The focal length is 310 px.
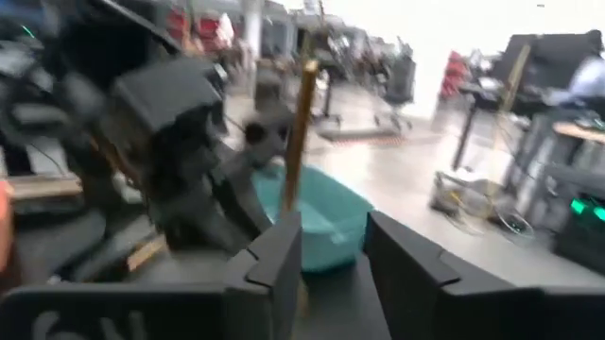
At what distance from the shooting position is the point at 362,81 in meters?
4.889

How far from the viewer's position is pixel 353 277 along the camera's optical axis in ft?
1.423

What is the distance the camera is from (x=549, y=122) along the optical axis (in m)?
2.300

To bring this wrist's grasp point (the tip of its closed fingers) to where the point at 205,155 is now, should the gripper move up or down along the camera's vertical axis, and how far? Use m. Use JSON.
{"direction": "up", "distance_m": 0.029}

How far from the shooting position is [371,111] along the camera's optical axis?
4.830 m

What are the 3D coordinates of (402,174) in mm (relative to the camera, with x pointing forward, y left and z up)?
(3148, -979, -31)

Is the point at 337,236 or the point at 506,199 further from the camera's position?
the point at 506,199

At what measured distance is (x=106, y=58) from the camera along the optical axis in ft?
0.627

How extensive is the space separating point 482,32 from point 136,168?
200.47 inches

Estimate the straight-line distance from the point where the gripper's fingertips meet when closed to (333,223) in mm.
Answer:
445

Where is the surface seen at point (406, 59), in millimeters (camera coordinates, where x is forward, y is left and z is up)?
(4514, -1465, 1658)

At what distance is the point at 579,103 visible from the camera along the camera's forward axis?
7.162 feet

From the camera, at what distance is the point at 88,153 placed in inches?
17.33

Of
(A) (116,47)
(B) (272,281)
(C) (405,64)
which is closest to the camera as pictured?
(B) (272,281)

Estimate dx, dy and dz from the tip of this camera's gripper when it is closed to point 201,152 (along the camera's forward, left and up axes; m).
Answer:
(0.098, 0.081, 0.031)

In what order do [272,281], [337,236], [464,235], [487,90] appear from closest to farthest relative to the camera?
[272,281] → [337,236] → [464,235] → [487,90]

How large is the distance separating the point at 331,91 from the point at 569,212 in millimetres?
3317

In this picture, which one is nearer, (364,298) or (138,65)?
(138,65)

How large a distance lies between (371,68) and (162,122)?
5046 mm

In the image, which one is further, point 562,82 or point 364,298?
point 562,82

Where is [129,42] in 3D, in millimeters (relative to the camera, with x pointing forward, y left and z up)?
(188, 110, 79)

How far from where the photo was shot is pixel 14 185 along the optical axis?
51.0 cm

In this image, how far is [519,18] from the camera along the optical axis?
375.4 centimetres

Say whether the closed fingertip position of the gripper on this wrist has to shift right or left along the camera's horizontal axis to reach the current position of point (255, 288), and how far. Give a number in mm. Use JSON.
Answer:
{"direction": "left", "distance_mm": 20}

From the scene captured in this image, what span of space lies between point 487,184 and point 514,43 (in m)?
1.146

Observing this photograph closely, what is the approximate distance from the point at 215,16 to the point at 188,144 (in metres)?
4.359

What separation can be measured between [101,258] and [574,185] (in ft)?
8.783
